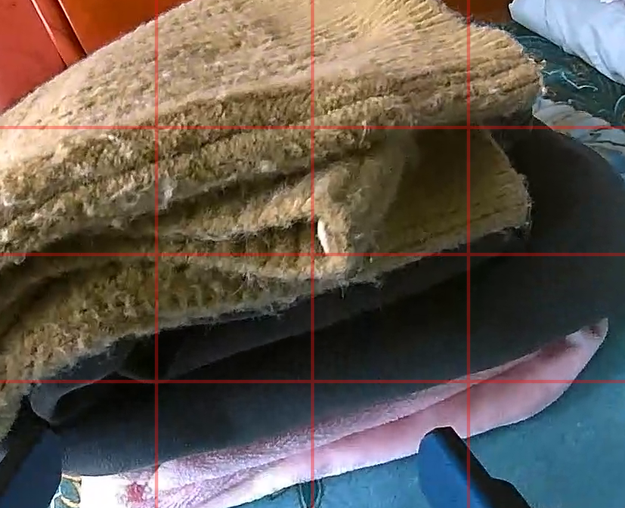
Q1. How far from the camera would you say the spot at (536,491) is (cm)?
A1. 19.5 cm

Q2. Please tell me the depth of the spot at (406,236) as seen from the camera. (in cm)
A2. 14.3 cm

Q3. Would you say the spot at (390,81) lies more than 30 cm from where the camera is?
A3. nope

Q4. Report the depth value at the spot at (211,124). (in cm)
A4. 10.4 cm

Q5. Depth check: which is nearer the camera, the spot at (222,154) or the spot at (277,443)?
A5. the spot at (222,154)

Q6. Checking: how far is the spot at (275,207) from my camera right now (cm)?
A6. 11.0 cm

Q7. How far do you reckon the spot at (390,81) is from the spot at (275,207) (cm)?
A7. 4.8 cm

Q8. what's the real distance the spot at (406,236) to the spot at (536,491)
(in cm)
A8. 16.0 cm

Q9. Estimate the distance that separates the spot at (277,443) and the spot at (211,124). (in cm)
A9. 13.8 cm

